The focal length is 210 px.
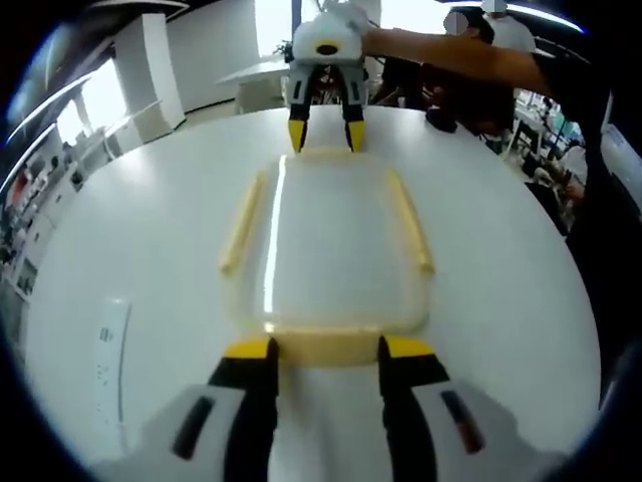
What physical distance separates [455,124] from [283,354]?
1.579ft

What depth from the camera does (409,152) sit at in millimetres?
273

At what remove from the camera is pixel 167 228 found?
188 mm

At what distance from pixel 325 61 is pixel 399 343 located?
0.922 ft

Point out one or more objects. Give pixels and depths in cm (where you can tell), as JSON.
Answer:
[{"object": "white strip", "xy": [108, 362]}, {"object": "desk", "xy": [150, 221], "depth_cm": 19.6}, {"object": "box", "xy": [331, 246], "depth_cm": 17.1}]

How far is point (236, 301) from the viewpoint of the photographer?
141 mm

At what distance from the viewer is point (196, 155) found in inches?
11.42

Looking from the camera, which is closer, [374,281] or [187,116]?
[374,281]

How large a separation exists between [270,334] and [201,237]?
0.391 feet

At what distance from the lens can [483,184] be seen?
23.3 cm

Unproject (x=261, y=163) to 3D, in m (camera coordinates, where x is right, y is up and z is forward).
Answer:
(-0.083, 0.100, 0.254)

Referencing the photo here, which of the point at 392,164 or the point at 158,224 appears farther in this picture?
the point at 392,164

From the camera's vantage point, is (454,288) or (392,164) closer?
(454,288)

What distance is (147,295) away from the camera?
138mm

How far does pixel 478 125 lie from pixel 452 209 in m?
0.83

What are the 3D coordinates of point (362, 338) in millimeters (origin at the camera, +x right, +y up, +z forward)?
(23, -61, 119)

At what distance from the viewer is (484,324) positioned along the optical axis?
121 mm

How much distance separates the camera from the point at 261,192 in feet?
0.71
